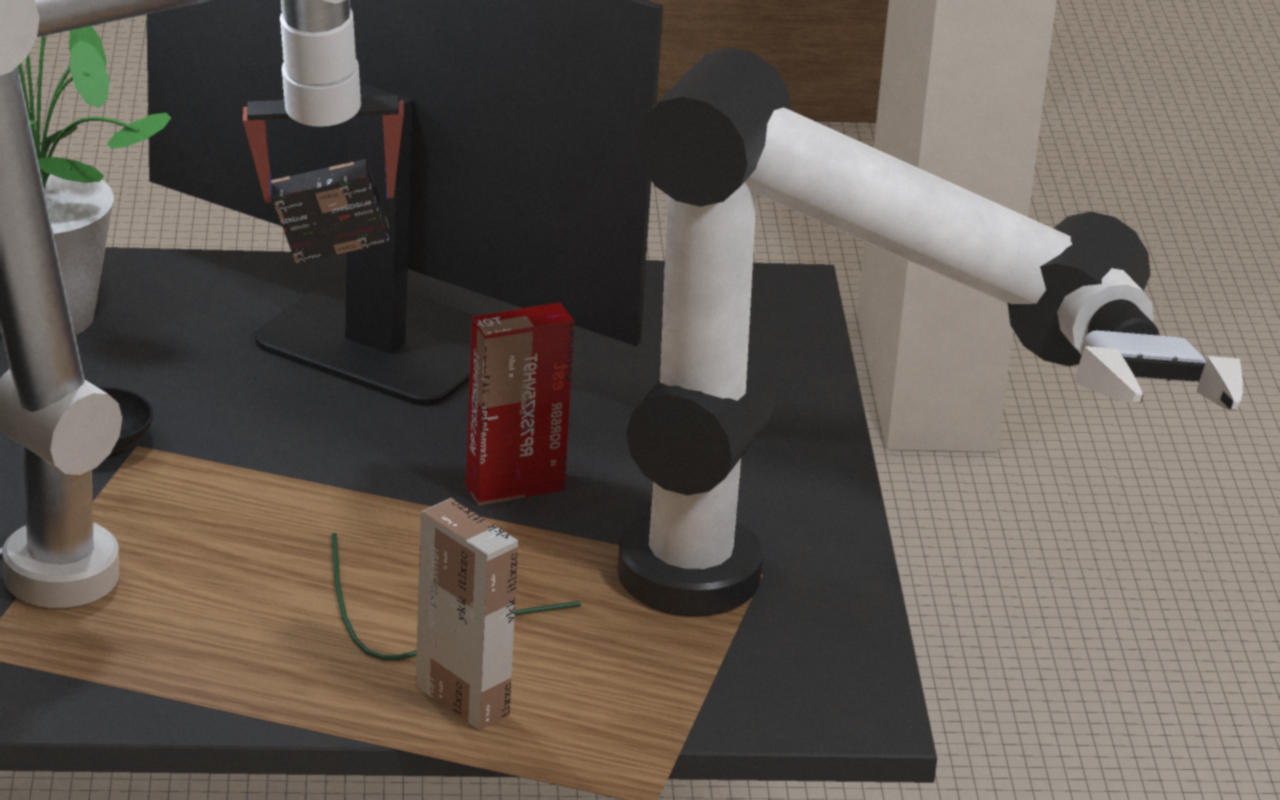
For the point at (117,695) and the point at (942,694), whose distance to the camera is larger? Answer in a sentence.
The point at (942,694) is deeper.

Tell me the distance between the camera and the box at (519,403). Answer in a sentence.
It's roughly 3.24 m from the lens.

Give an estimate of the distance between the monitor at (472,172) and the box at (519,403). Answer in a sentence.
My estimate is 0.26 m.

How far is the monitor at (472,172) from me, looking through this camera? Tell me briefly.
3.37 m or so.

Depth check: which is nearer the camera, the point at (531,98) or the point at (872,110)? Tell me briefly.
The point at (531,98), by the look of it.

